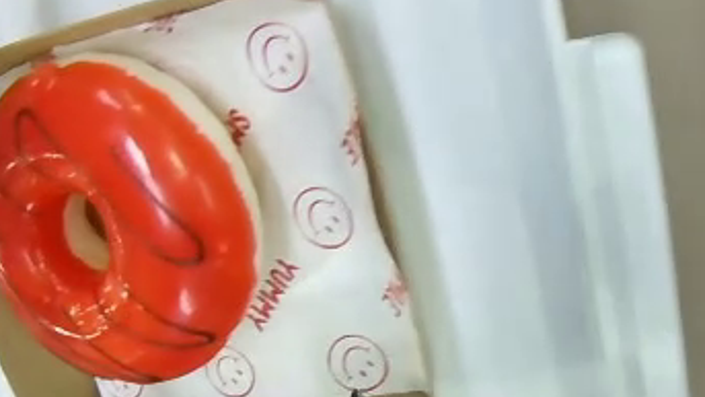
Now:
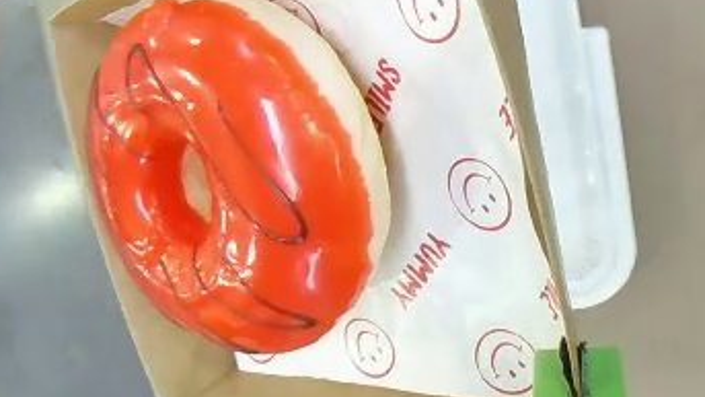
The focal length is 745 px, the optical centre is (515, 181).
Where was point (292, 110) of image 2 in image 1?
moved
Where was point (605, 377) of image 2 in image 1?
moved
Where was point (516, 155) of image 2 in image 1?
moved
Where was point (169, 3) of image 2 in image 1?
moved
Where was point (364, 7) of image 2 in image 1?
moved
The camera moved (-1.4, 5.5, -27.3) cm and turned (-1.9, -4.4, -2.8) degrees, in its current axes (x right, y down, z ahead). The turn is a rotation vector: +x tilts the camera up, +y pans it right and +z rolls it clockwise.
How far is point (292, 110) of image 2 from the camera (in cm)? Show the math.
In image 1: it moved, so can't triangulate
Depth by eye ≈ 13.9 cm
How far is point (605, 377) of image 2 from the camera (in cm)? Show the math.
In image 1: it moved, so can't triangulate
Depth by eye ≈ 13.5 cm
